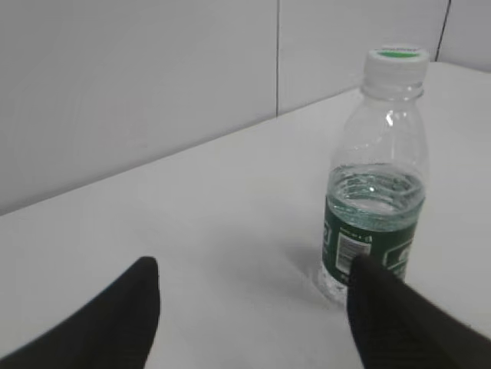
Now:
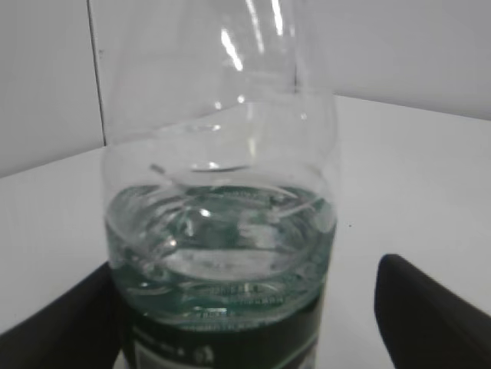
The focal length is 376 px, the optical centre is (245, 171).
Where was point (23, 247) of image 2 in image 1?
[245, 181]
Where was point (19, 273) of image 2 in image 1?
[248, 195]
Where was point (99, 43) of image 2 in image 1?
[279, 42]
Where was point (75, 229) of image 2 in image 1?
[270, 174]
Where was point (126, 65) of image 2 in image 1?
[295, 55]
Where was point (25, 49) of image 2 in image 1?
[238, 53]
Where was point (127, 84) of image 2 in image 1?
[294, 68]
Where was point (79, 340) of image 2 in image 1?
on the gripper
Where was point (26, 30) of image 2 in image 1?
[239, 40]
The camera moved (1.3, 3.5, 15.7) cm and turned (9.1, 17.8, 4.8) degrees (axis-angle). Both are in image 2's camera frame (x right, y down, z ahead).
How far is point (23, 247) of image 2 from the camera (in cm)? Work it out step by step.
Same point in image 1: (245, 181)
Lens distortion: small
With the camera's turn undone = (245, 181) rotated by (-9.1, -17.8, -4.8) degrees = (127, 249)
Parallax in x = 127 - 23 = 104 px
Pixels from centre = 127 - 245 = -118 px
Depth = (focal length * move right - pixels from centre * move ahead) / parallax = (376 * 1.3 - (-118) * 15.7) / 104 = (488.8 - (-1852.6)) / 104 = 2341.4 / 104 = 22.5 cm
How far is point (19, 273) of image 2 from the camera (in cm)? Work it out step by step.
Same point in image 1: (248, 195)
Lens distortion: small
With the camera's turn undone = (248, 195) rotated by (-9.1, -17.8, -4.8) degrees = (131, 264)
Parallax in x = 131 - 19 = 112 px
Pixels from centre = 131 - 245 = -114 px
Depth = (focal length * move right - pixels from centre * move ahead) / parallax = (376 * 1.3 - (-114) * 15.7) / 112 = (488.8 - (-1789.8)) / 112 = 2278.6 / 112 = 20.3 cm
